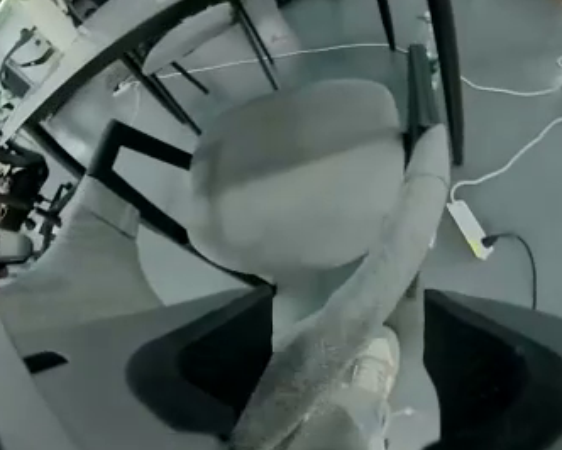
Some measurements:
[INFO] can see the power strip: yep
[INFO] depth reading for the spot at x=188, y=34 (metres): 0.867
